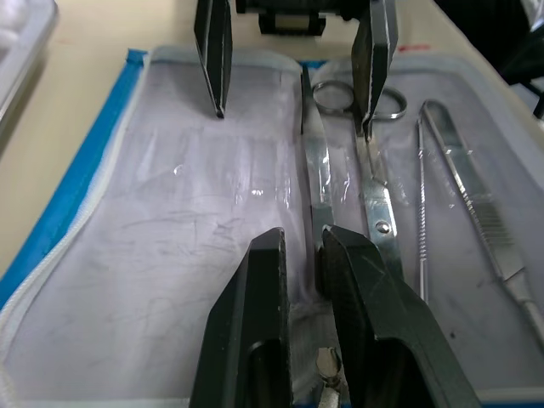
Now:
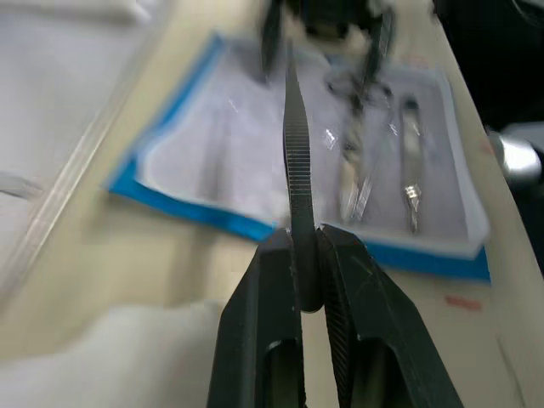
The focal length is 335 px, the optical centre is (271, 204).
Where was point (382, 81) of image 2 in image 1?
[388, 84]
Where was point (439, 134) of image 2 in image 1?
[493, 149]
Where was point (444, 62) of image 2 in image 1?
[453, 45]
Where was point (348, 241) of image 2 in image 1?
on the gripper
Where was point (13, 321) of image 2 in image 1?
out of view
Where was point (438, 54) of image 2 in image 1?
[441, 36]
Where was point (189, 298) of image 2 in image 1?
out of view
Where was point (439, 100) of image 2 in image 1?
[471, 98]
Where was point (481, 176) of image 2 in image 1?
out of view
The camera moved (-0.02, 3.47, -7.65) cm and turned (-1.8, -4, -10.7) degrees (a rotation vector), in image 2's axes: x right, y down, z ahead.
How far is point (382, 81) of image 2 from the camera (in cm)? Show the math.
Match in image 1: (388, 84)
Lens distortion: small
Without the rotation = (388, 84) rotated by (1.8, 4, 10.7) degrees = (439, 95)
Parallax in x = 439 - 382 = 57 px
Pixels from centre = 439 - 271 = 168 px
Depth = (focal length * move right - pixels from centre * move ahead) / parallax = (335 * (-0.02) - 168 * (-7.65)) / 57 = (-6.7 - (-1285.2)) / 57 = 1278.5 / 57 = 22.4 cm
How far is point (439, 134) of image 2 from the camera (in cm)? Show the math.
Match in image 1: (493, 149)
Lens distortion: small
Without the rotation = (493, 149) rotated by (1.8, 4, 10.7) degrees = (537, 182)
Parallax in x = 537 - 439 = 98 px
Pixels from centre = 537 - 271 = 266 px
Depth = (focal length * move right - pixels from centre * move ahead) / parallax = (335 * (-0.02) - 266 * (-7.65)) / 98 = (-6.7 - (-2034.9)) / 98 = 2028.2 / 98 = 20.7 cm
